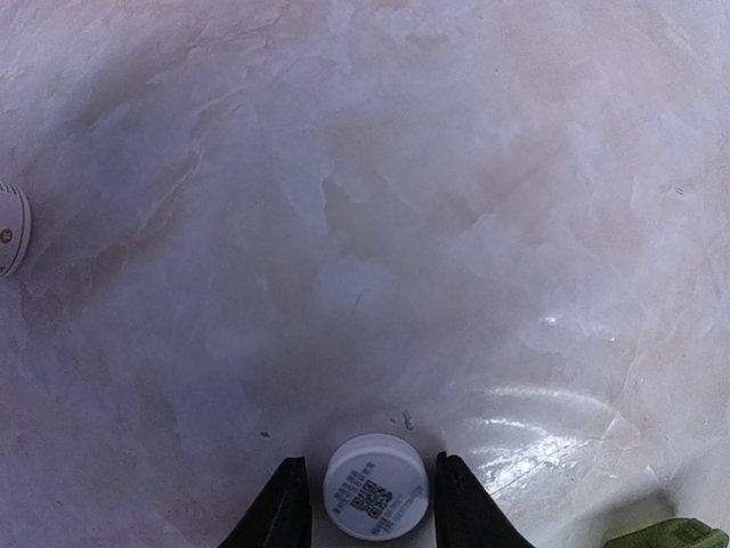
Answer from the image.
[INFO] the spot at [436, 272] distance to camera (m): 0.099
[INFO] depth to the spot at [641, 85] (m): 0.101
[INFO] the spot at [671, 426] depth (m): 0.095
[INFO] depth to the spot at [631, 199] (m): 0.099
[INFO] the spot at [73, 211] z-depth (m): 0.103
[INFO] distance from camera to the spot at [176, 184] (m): 0.102
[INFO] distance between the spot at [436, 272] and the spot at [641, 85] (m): 0.097
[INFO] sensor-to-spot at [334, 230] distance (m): 0.101
